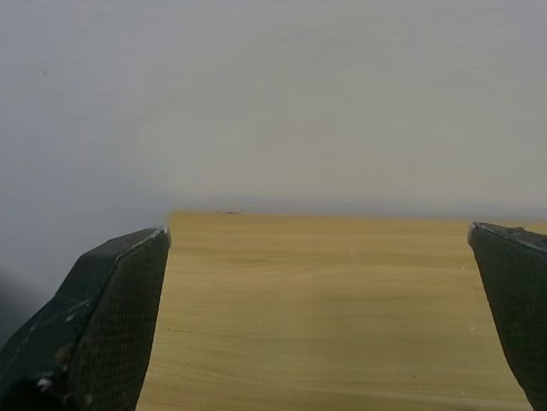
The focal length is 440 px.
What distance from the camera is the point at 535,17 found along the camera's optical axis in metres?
0.19

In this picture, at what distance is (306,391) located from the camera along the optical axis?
0.702ft

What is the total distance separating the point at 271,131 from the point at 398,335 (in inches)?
5.18

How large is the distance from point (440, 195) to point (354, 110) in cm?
8.1

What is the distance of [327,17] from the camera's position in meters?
0.20

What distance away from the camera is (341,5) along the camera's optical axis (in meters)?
0.20

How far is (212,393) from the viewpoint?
0.722ft

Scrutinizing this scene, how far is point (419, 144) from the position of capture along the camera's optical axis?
246mm

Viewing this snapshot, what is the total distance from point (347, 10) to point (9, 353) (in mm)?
193

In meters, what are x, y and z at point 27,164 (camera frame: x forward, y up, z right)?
(0.310, 0.029, -0.173)

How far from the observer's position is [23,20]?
0.766 ft

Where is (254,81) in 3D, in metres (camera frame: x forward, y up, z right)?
(0.236, 0.066, -0.011)

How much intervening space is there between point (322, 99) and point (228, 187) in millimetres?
93

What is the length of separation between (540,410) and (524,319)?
0.01 meters

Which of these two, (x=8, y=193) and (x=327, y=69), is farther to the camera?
(x=8, y=193)

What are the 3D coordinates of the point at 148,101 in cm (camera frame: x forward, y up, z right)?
(25.6, 6.0, -7.3)

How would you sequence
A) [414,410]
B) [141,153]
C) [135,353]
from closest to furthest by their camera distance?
[135,353], [414,410], [141,153]

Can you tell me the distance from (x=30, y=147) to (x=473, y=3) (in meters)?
0.28

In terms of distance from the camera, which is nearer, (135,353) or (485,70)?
(135,353)

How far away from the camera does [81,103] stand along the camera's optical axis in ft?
0.87

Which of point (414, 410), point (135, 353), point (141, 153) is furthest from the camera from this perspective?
point (141, 153)

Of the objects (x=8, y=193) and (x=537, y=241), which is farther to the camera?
(x=8, y=193)

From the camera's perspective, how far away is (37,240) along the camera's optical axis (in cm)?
37.7
